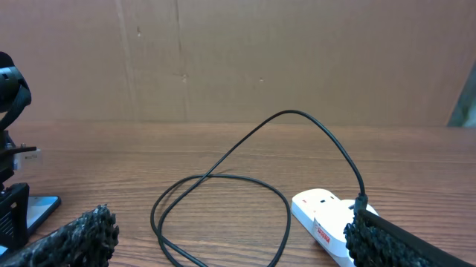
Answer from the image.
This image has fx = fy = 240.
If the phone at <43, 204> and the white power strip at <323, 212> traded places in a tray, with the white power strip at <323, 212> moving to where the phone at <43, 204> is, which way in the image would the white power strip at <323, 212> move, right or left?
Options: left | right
left
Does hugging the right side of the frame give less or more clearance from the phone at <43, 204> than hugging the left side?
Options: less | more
more
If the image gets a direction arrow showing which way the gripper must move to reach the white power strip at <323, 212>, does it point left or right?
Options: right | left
right
